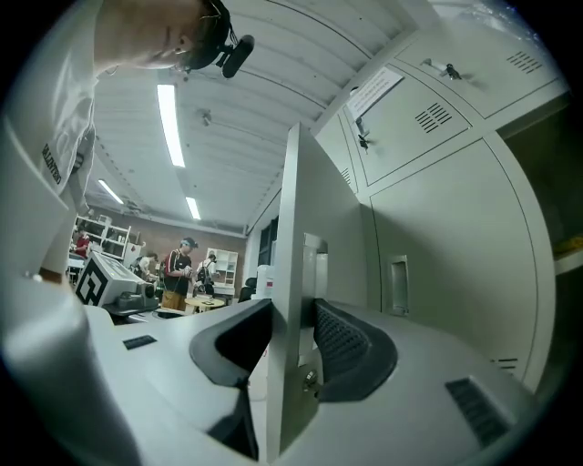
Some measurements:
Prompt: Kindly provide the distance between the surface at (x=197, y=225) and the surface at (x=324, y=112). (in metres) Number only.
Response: 4.64

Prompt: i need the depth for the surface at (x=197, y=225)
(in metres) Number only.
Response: 4.01

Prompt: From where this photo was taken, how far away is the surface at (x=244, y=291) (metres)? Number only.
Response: 2.27

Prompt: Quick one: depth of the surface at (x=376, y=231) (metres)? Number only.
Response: 0.27

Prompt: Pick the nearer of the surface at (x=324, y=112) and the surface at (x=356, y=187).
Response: surface at (x=356, y=187)

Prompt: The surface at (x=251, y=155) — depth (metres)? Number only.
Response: 1.92

